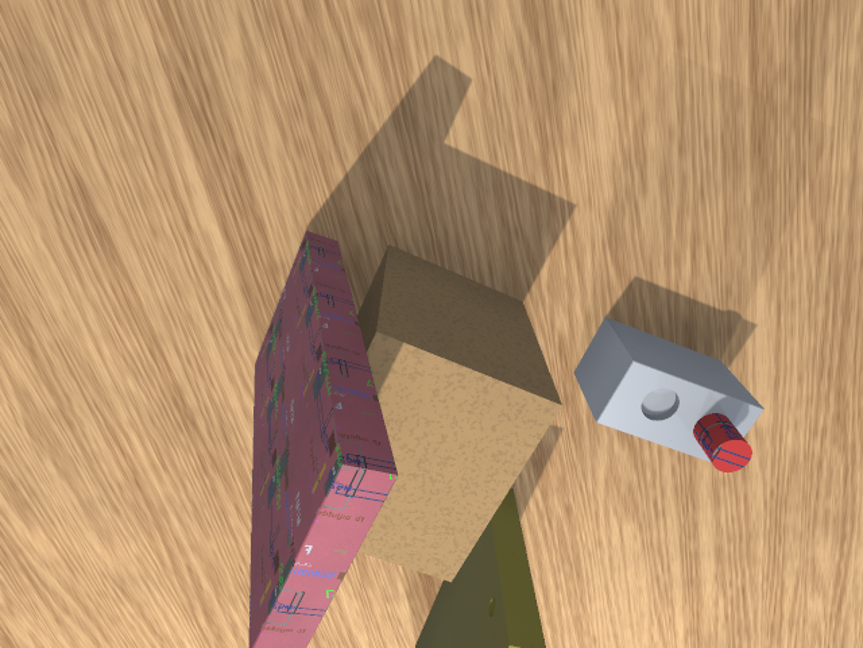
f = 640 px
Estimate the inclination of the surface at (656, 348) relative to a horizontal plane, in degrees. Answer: 90 deg
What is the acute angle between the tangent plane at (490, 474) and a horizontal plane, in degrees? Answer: 0 deg
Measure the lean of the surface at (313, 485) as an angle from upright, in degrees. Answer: 13 deg
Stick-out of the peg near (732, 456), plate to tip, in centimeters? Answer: 2.9 centimeters
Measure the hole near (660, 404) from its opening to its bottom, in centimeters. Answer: 0.6 centimeters
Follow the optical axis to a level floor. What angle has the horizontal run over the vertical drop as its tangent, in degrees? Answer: 25 deg
